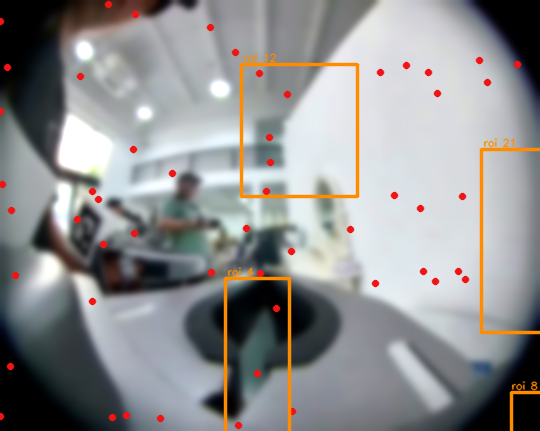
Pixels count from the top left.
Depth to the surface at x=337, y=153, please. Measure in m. Somewhere near 0.99 m.
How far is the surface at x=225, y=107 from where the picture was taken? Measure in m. Roughly 4.03 m from the viewpoint.
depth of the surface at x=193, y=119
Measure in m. Maybe 4.01 m.
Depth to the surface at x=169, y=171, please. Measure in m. 3.87 m.
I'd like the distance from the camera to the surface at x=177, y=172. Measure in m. I'd say 3.87 m.
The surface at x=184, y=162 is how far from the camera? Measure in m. It's 3.91 m away.
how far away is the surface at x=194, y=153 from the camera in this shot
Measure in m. It's roughly 3.91 m from the lens.
